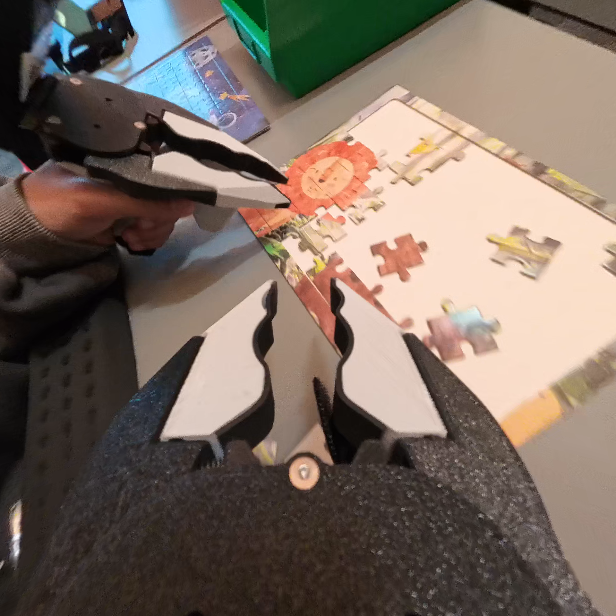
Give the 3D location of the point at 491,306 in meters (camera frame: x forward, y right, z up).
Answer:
(0.177, 0.126, 0.001)

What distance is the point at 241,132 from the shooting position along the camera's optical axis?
0.314m

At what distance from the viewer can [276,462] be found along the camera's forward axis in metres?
0.176

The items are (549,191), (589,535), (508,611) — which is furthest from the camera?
(549,191)

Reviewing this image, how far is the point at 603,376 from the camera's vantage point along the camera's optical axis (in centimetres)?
14.8

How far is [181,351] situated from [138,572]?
5.6cm

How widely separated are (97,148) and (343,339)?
0.595 ft

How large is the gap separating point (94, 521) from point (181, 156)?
20.3 cm

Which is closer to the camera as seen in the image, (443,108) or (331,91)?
(443,108)

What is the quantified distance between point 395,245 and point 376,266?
0.024 m

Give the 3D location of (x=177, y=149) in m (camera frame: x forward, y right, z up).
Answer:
(0.198, -0.100, 0.121)

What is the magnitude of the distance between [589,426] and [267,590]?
0.193 m

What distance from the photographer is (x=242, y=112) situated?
328 mm

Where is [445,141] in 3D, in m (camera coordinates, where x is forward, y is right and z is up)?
(0.236, 0.126, 0.152)

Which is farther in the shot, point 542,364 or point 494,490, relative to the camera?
point 542,364

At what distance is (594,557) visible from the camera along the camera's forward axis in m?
0.125

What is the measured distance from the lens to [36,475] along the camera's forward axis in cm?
19.6

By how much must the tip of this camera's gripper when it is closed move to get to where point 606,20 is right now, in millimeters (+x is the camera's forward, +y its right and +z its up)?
(85, 275, 249)

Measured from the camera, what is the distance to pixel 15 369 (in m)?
0.240

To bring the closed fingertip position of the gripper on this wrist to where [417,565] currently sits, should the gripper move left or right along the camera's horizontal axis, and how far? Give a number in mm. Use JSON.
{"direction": "right", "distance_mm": 18}

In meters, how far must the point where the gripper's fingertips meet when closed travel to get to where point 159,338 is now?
0.168

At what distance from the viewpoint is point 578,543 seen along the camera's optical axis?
5.03 inches

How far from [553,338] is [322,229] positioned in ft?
0.601

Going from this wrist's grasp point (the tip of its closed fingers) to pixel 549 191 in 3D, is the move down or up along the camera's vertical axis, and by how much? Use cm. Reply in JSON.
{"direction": "up", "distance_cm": 7.3}

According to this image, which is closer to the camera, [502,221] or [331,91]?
[502,221]

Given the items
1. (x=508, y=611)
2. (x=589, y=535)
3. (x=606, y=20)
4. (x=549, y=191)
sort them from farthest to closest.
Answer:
(x=606, y=20)
(x=549, y=191)
(x=589, y=535)
(x=508, y=611)

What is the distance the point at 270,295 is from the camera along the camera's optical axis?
120mm
